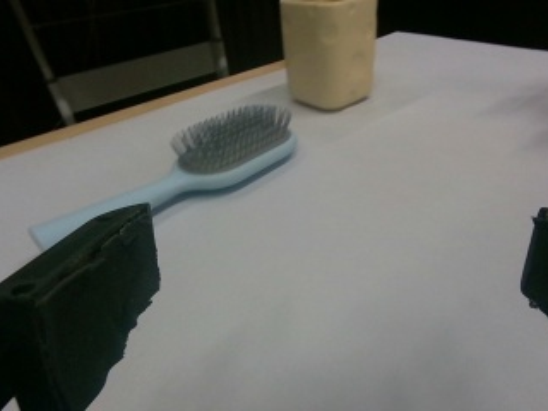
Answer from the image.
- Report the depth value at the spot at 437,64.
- Roughly 52.4 cm.
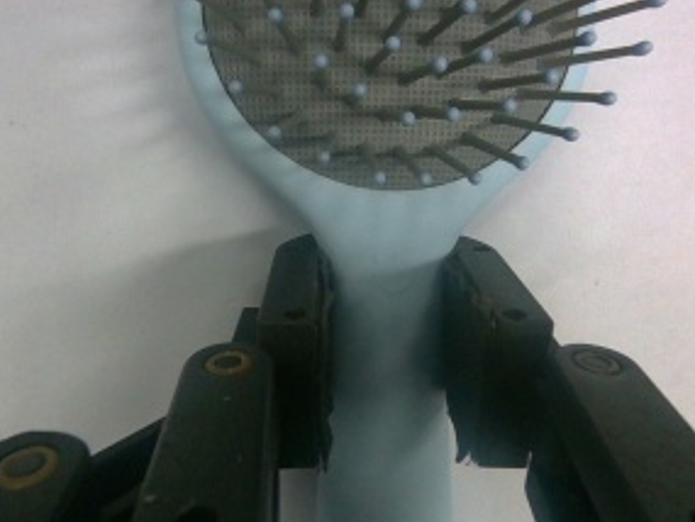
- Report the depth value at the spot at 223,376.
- Roughly 6.8 cm.
